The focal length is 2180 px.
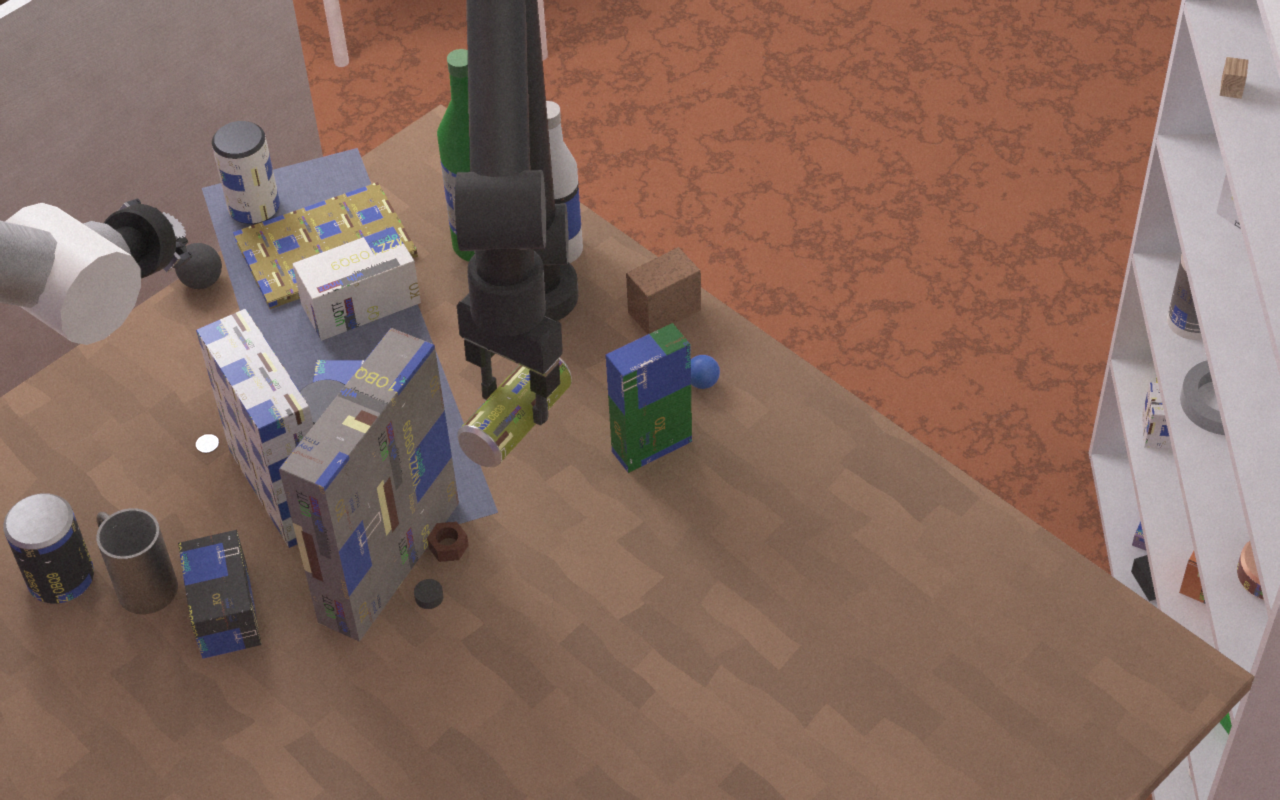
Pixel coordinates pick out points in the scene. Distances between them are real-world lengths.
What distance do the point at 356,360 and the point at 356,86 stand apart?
1.63m

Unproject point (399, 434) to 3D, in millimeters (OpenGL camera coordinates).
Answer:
(-248, -36, -2252)

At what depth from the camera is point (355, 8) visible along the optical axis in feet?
14.03

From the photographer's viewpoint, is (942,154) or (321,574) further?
(942,154)

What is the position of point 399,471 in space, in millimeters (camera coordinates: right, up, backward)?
(-252, -75, -2285)

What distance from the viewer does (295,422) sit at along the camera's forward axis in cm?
229.0

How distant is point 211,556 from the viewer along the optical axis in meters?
2.34

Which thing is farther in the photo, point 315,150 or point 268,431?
point 315,150

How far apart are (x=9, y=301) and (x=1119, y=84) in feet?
8.00

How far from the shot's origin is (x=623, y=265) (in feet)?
8.83

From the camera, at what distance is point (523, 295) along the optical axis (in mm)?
2045

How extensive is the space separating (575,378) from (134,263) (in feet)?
1.79

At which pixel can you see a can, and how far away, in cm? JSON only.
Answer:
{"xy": [49, 548], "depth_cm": 231.3}

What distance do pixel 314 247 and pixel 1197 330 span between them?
121.7 centimetres

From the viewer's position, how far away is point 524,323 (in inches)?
81.55

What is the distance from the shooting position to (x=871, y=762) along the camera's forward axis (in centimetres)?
223.3

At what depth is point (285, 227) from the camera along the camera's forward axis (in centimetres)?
273.2

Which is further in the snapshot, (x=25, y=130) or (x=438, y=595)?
(x=25, y=130)
